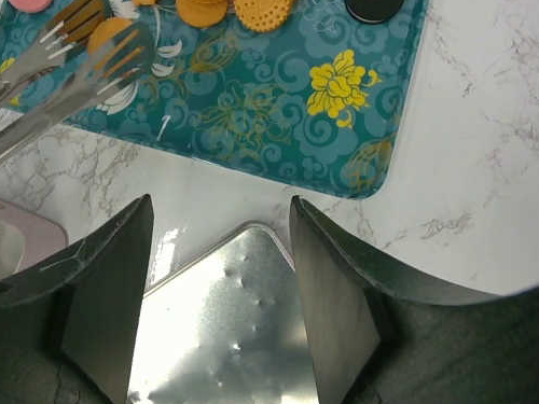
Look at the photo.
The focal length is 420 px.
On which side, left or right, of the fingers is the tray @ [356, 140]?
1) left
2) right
2) right
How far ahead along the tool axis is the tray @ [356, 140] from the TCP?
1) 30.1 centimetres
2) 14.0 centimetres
2) 14.0 centimetres
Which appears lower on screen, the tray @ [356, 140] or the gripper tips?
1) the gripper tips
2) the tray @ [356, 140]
1) the gripper tips
